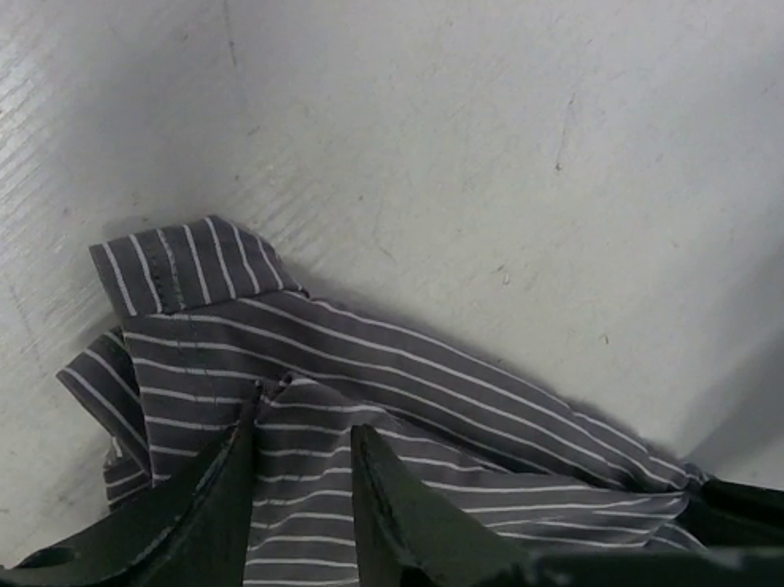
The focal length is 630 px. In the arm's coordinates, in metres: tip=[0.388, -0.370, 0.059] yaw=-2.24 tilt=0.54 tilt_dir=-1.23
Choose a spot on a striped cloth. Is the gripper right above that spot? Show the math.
Striped cloth: at (218, 319)
Where the gripper would land: (279, 385)
Error right in the picture ~ -0.015 m
Error up in the picture ~ 0.020 m
Picture right, in the arm's axes = (cos(yaw), sin(yaw)) = (cos(-2.24), sin(-2.24)) = (-0.620, -0.784)
Picture up, in the arm's axes = (-sin(yaw), cos(yaw)) = (0.784, -0.620)
Move = error right * picture right + error up * picture up = -0.015 * (-0.620, -0.784) + 0.020 * (0.784, -0.620) = (0.025, -0.001) m
New position = tip + move = (0.388, -0.370) + (0.025, -0.001) = (0.413, -0.371) m
Distance to move = sqrt(0.025**2 + (-0.001)**2) = 0.025 m
Lined up (within 0.02 m)? 0.025 >= 0.02, so no
